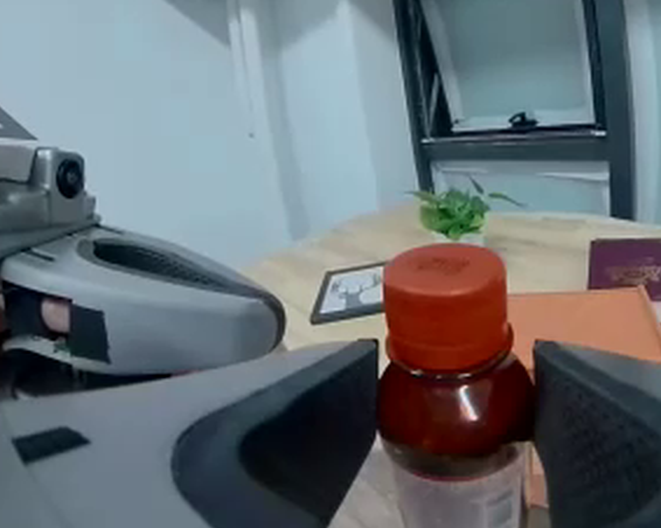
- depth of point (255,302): 14.6 cm
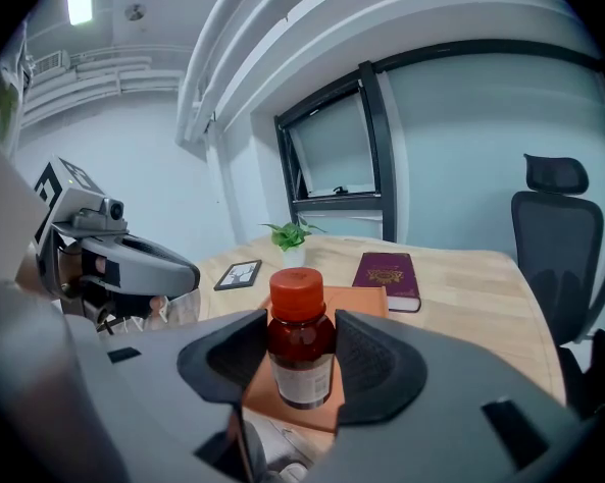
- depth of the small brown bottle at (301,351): 8.0 cm
